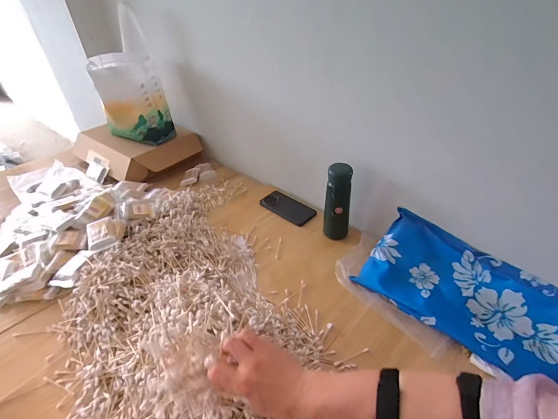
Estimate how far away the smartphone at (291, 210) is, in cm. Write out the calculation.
Edges: (264, 196), (310, 220)
Physical span parallel to the image plane ~ 13.6 cm
Span in pixels = sqrt((310 - 264)**2 + (220 - 196)**2) = 52 px
Focal length ~ 310 px
Depth = focal length * physical span / span in pixels = 310 * 13.6 / 52 = 81.1 cm
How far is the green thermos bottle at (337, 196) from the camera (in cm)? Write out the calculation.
Edges: (340, 162), (334, 240)
Physical span parallel to the image plane ~ 17.4 cm
Span in pixels = sqrt((340 - 334)**2 + (240 - 162)**2) = 78 px
Depth = focal length * physical span / span in pixels = 310 * 17.4 / 78 = 69.2 cm
